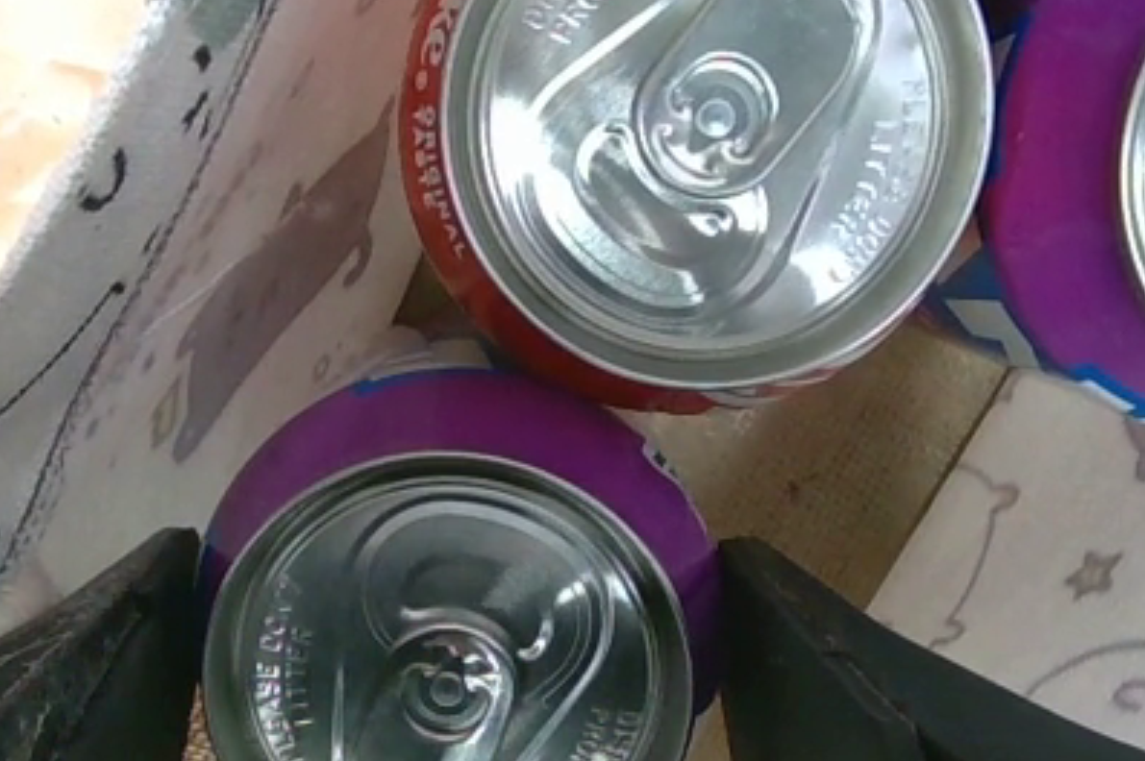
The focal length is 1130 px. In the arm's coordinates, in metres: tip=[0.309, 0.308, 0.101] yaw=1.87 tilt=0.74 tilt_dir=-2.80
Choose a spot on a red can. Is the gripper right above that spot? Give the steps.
Red can: at (719, 113)
Spot straight below the gripper: (470, 560)
Error right in the image ≈ 0.026 m
Error up in the image ≈ 0.054 m
Image right, in the arm's axes = (cos(yaw), sin(yaw)) = (cos(1.87), sin(1.87)) = (-0.295, 0.956)
Image up, in the arm's axes = (-sin(yaw), cos(yaw)) = (-0.956, -0.295)
Move = error right × image right + error up × image up = 0.026 × (-0.295, 0.956) + 0.054 × (-0.956, -0.295) = (-0.059, 0.009) m
New position = tip + move = (0.309, 0.308) + (-0.059, 0.009) = (0.250, 0.317) m
Length of the move = √((-0.059)² + 0.009²) = 0.060 m
Lined up (within 0.02 m)? 0.060 ≥ 0.02, so no
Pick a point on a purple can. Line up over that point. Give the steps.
Purple can: at (442, 673)
Spot straight below the gripper: (470, 560)
Error right in the image ≈ -0.001 m
Error up in the image ≈ -0.005 m
Image right, in the arm's axes = (cos(yaw), sin(yaw)) = (cos(1.87), sin(1.87)) = (-0.295, 0.956)
Image up, in the arm's axes = (-sin(yaw), cos(yaw)) = (-0.956, -0.295)
Move = error right × image right + error up × image up = -0.001 × (-0.295, 0.956) + (-0.005) × (-0.956, -0.295) = (0.005, 0.001) m
New position = tip + move = (0.309, 0.308) + (0.005, 0.001) = (0.314, 0.309) m
Length of the move = √(0.005² + 0.001²) = 0.005 m
Lined up before moving (within 0.02 m)? 0.005 < 0.02, so yes
